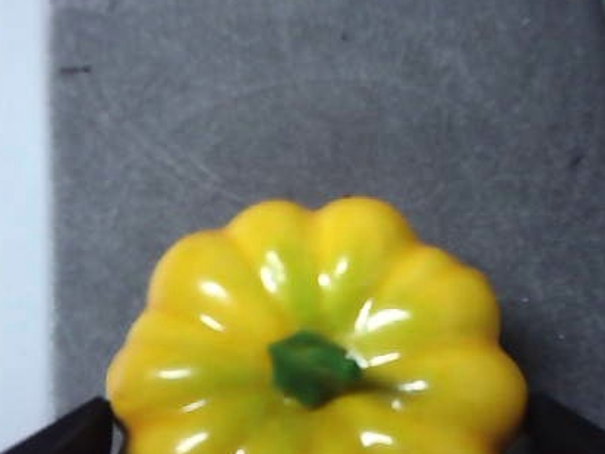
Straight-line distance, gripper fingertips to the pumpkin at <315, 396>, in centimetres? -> 2.3 centimetres.
